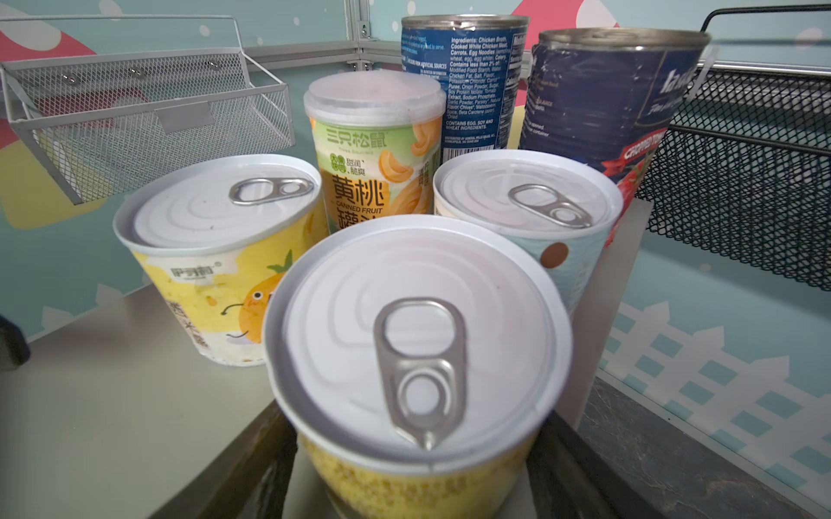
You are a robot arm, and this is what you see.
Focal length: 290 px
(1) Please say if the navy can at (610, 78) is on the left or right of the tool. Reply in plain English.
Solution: Relative to my fingers, the navy can at (610, 78) is on my right.
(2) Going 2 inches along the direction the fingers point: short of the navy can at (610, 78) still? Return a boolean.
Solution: true
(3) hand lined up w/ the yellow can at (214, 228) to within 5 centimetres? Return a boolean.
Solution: false
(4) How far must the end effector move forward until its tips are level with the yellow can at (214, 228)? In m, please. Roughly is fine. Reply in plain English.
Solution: The yellow can at (214, 228) lies ahead of the gripper tips, along the gripper axis, by 0.04 metres.
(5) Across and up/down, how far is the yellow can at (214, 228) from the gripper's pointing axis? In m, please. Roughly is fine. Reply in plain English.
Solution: To line the gripper up with the yellow can at (214, 228) in its own frame, it should move 0.07 metres to the left and 0.05 metres up.
